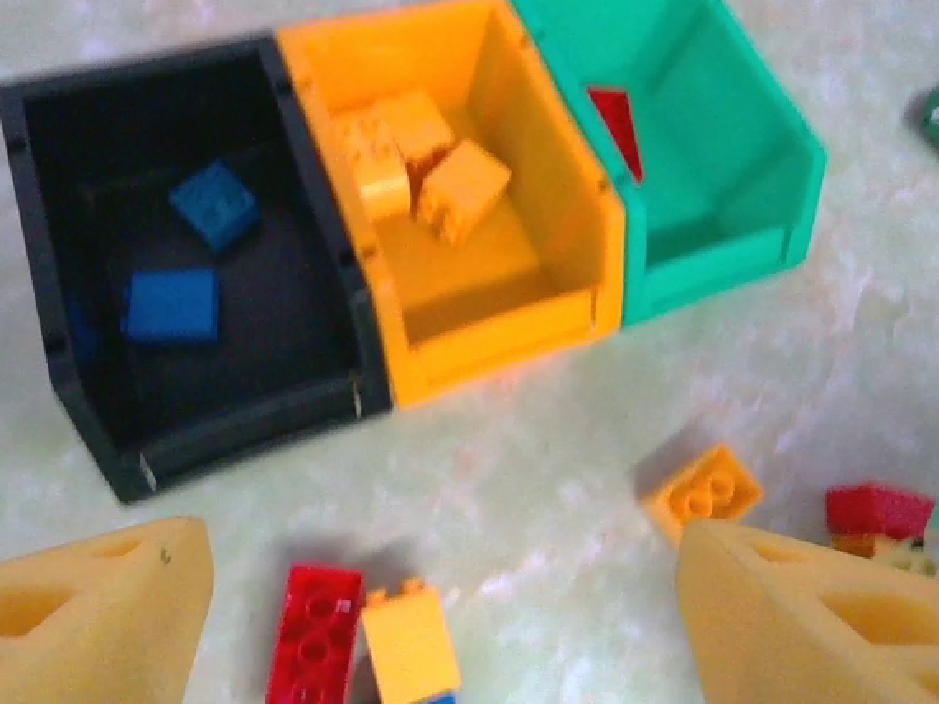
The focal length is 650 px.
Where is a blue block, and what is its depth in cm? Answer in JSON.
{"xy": [214, 201], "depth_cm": 32.8}
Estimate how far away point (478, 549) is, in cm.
30.6
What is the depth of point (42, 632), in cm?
6.1
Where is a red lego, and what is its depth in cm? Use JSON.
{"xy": [325, 596], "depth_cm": 26.8}
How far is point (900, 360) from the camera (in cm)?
37.9
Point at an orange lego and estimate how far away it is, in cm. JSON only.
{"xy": [712, 485], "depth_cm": 31.9}
